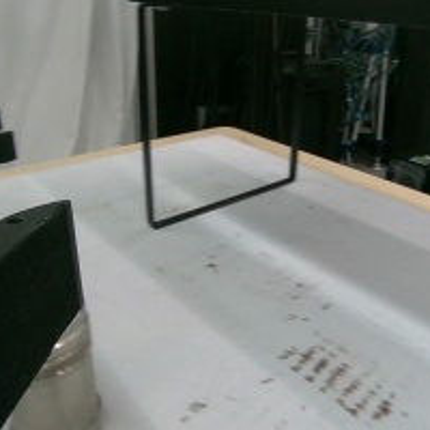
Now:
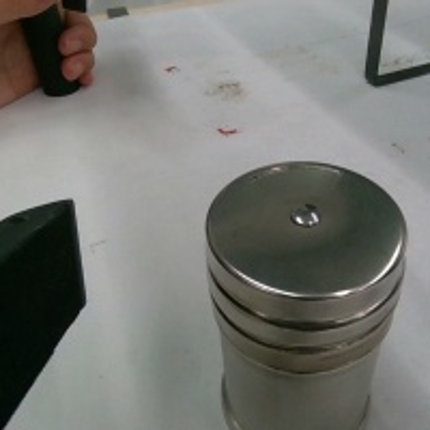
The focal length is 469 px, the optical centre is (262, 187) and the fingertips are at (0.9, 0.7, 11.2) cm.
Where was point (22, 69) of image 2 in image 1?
out of view
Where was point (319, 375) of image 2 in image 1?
[50, 379]
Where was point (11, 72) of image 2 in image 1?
out of view
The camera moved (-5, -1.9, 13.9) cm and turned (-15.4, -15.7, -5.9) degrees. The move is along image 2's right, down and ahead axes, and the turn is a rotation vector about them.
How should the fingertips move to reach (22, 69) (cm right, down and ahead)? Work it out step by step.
Match in image 1: out of view, so can't triangulate
Estimated depth ≈ 29.6 cm
Right of the camera = (x - centre x) × depth / focal length = (22 - 262) × 29.6 / 469 = -15.1 cm
Down from the camera = (y - centre y) × depth / focal length = (69 - 187) × 29.6 / 469 = -7.4 cm
From the fingertips = (right, down, depth) - fingertips = (-15.1, -7.4, 29.6) - (0.9, 0.7, 11.2) = (-16.0, -8.1, 18.4) cm
Would the fingertips close on that exact spot? no
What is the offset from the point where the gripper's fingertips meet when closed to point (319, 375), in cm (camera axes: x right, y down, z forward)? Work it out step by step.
Match in image 1: (50, 379)
Lens distortion: small
Corrected for the turn = (50, 379) rotated by (15.4, 15.7, 5.9) degrees = (189, 221)
Disparity in y = 221 - 375 = -154 px
Pixels from centre = 221 - 187 = 34 px
Depth = (focal length × move down - pixels from centre × move ahead) / disparity = (469 × (-1.9) - 34 × 13.9) / (-154) = (-891.1 - 472.6) / (-154) = -1363.7 / (-154) = 8.9 cm
Right of the camera = (x - centre x) × depth / focal length = (319 - 262) × 8.9 / 469 = 1.1 cm
Down from the camera = (y - centre y) × depth / focal length = (375 - 187) × 8.9 / 469 = 3.6 cm
From the fingertips = (right, down, depth) - fingertips = (1.1, 3.6, 8.9) - (0.9, 0.7, 11.2) = (0.2, 2.9, -2.3) cm
Would the fingertips close on that exact spot? no
